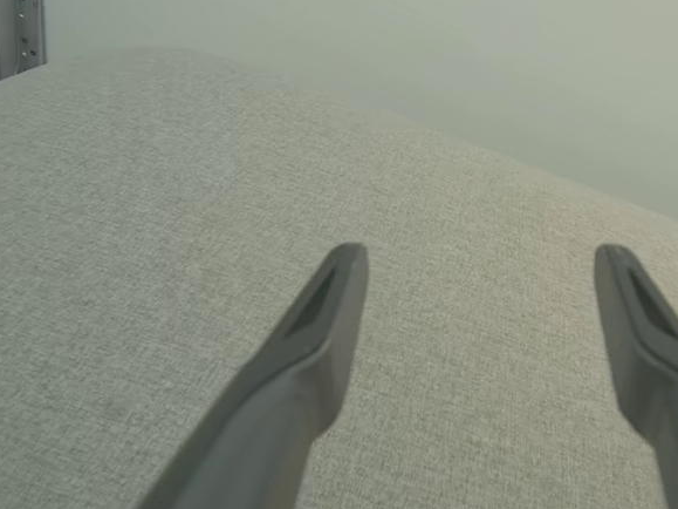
<question>Camera distance of the table at pixel (63,239) in centimeters?</question>
<answer>28.3</answer>
<question>Which of the point at (200,183) and the point at (305,97) is at the front, depth-wise?</question>
<answer>point at (200,183)</answer>
<question>Tell me the distance between the point at (543,283) and the table at pixel (63,239). (Unit: centimeters)</question>
<answer>23.9</answer>
<question>Could you estimate how far the point at (543,283) is from the camera in centimeters?</question>
<answer>31.2</answer>
<question>What is the direct line distance between the point at (200,183) and the point at (305,97) in centimeters?</question>
<answer>16.3</answer>
<question>Could you figure out which of the point at (125,230) and the point at (321,157) is farther away?</question>
<answer>point at (321,157)</answer>
<question>Identify whichever of the point at (485,187) and the point at (328,245) lies farther from the camera.</question>
<answer>point at (485,187)</answer>
